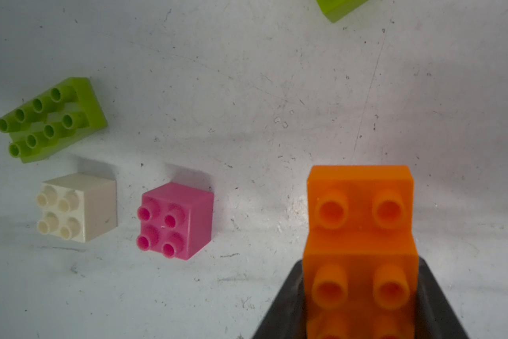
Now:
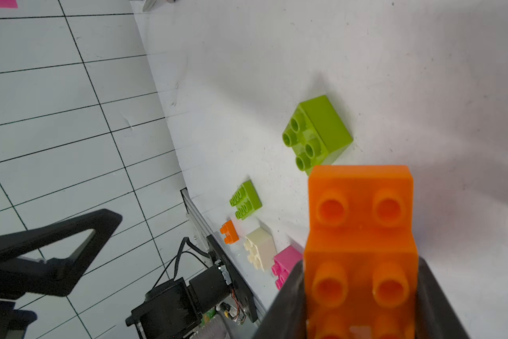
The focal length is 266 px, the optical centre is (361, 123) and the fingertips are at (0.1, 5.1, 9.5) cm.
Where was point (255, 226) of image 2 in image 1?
[65, 171]
